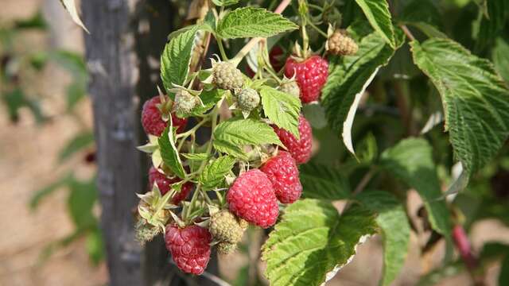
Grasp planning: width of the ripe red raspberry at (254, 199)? Approximately 1.9 centimeters.
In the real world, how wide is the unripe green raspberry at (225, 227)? Approximately 1.5 centimeters.
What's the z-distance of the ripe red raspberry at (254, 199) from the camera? Approximately 40.3 centimeters.
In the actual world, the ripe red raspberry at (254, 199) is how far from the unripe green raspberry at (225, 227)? Approximately 1.7 centimeters.
